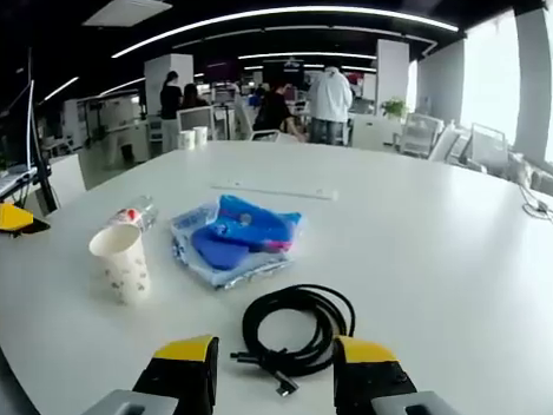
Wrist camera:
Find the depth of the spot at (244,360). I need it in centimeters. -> 17.8
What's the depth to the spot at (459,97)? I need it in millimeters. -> 3197
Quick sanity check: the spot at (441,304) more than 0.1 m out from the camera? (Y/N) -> Y.
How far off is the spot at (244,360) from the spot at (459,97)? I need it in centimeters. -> 491.8
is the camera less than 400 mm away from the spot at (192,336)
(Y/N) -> Y.
